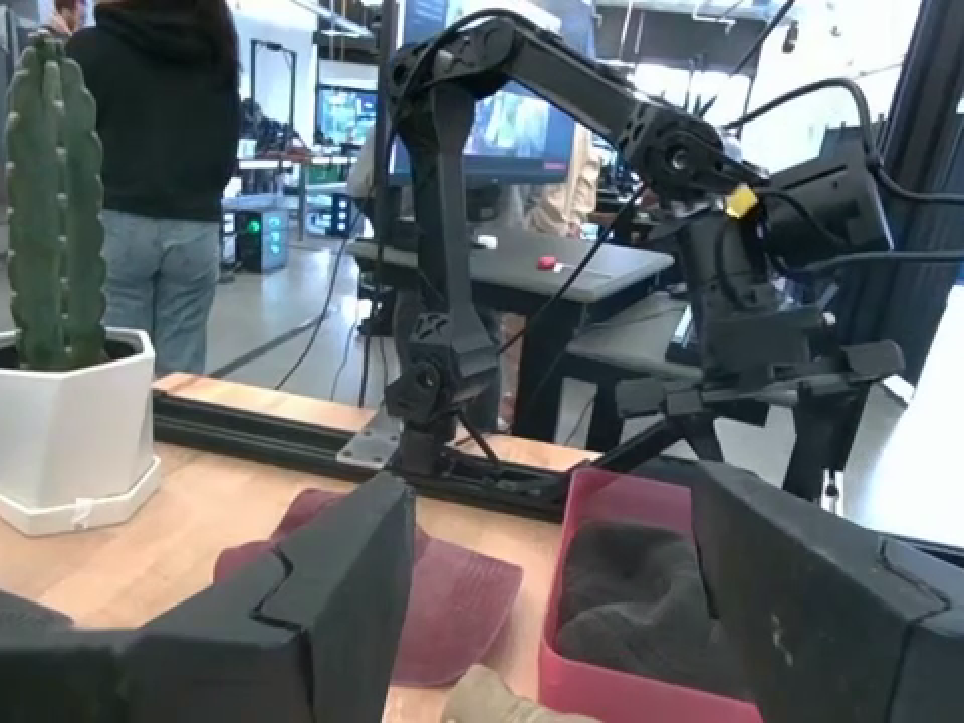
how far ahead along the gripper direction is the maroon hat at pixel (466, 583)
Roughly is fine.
29 centimeters
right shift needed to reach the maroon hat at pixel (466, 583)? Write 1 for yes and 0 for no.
0
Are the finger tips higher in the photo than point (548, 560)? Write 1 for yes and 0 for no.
1
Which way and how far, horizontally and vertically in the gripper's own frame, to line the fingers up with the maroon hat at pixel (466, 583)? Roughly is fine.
left by 3 centimeters, down by 25 centimeters
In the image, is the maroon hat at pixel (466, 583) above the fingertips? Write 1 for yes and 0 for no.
0
